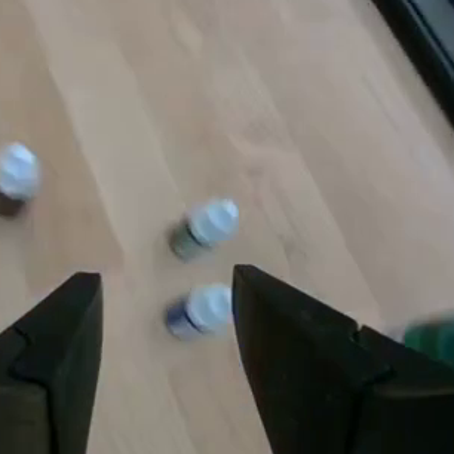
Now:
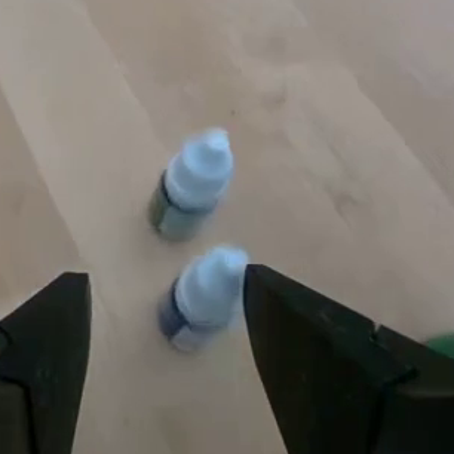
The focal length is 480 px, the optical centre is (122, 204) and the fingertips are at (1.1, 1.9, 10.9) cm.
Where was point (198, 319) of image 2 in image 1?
[199, 322]
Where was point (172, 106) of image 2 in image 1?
[188, 166]
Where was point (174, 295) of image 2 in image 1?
[184, 301]
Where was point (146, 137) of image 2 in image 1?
[169, 187]
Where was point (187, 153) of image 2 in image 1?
[210, 210]
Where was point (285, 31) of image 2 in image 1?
[266, 121]
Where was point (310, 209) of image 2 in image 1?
[269, 251]
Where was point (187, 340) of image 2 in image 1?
[189, 333]
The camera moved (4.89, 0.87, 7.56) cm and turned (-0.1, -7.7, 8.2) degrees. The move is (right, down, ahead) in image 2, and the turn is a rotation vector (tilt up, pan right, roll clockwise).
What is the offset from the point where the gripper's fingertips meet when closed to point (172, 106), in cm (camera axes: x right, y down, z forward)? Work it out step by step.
Same point in image 1: (188, 166)
Lens distortion: small
Corrected for the turn = (188, 166) rotated by (0.1, 7.7, -8.2) degrees = (249, 150)
Parallax in x = 249 − 172 = 77 px
Pixels from centre = 249 − 122 = 127 px
Depth = (focal length × move right − pixels from centre × move ahead) ÷ parallax = (480 × 4.89 − 127 × 7.56) ÷ 77 = (2347.2 − 960.12) ÷ 77 = 1387.08 ÷ 77 = 18.0 cm
Right of the camera = (x − centre x) × depth ÷ focal length = (172 − 122) × 18.0 ÷ 480 = 1.9 cm
Down from the camera = (y − centre y) × depth ÷ focal length = (106 − 204) × 18.0 ÷ 480 = -3.7 cm
From the fingertips = (right, down, depth) − fingertips = (1.9, -3.7, 18.0) − (1.1, 1.9, 10.9) = (0.8, -5.6, 7.1) cm
Between the fingers? no
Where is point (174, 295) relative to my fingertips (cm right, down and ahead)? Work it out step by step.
Same point in image 1: (184, 301)
Lens distortion: small
Corrected for the turn = (184, 301) rotated by (0.1, 7.7, -8.2) degrees = (265, 288)
Parallax in x = 265 − 174 = 91 px
Pixels from centre = 265 − 122 = 143 px
Depth = (focal length × move right − pixels from centre × move ahead) ÷ parallax = (480 × 4.89 − 143 × 7.56) ÷ 91 = (2347.2 − 1081.08) ÷ 91 = 1266.12 ÷ 91 = 13.9 cm
Right of the camera = (x − centre x) × depth ÷ focal length = (174 − 122) × 13.9 ÷ 480 = 1.5 cm
Down from the camera = (y − centre y) × depth ÷ focal length = (295 − 204) × 13.9 ÷ 480 = 2.6 cm
From the fingertips = (right, down, depth) − fingertips = (1.5, 2.6, 13.9) − (1.1, 1.9, 10.9) = (0.4, 0.7, 3.0) cm
Between the fingers? no
